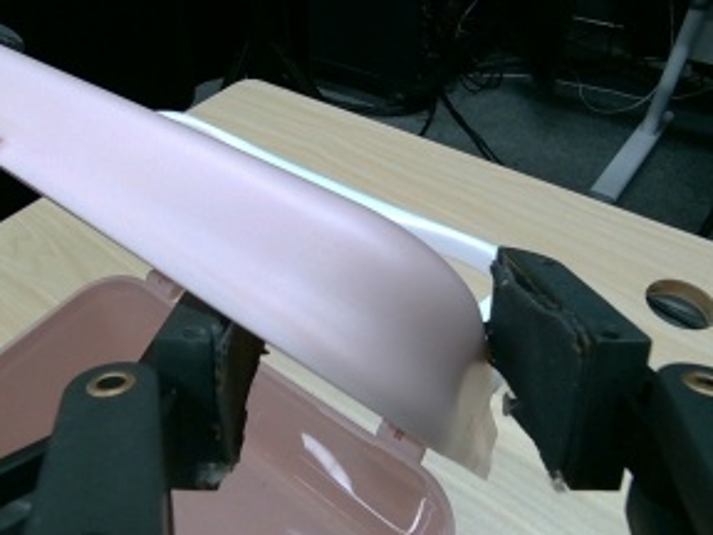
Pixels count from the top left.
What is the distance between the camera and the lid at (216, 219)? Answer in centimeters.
About 7.7 cm from the camera.

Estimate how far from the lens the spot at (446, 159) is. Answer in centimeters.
The depth is 55.3 cm.

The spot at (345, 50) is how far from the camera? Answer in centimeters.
Somewhere near 168.1 cm.

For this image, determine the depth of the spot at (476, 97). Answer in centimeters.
It's about 183.4 cm away.

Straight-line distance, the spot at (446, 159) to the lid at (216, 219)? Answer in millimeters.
Roughly 500 mm in a straight line.

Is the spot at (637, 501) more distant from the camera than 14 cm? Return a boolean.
false

